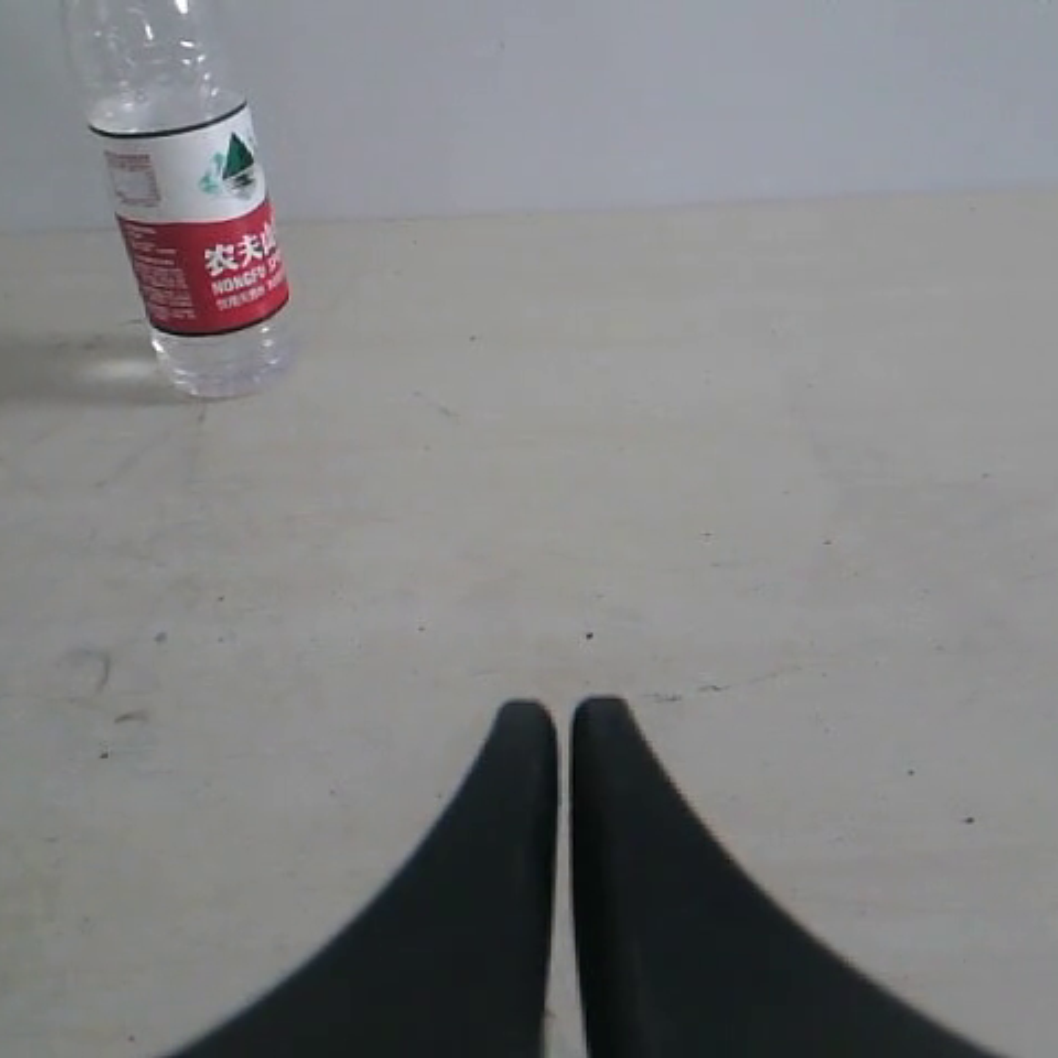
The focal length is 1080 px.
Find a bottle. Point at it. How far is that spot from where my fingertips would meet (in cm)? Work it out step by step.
Where the fingertips would meet: pixel (567, 772), depth ≈ 12.0 cm
Bottle: pixel (166, 109), depth ≈ 43.4 cm
Forward = object depth − fingertip depth = 43.4 − 12.0 = 31.4 cm
Right of the fingertips ≈ -16.0 cm
Down from the fingertips ≈ -18.1 cm
Distance = √(forward² + right² + down²) = √(31.4² + (-16.0)² + (-18.1)²) = 39.6 cm
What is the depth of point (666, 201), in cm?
66.7
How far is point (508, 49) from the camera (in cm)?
60.9
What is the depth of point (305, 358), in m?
0.538
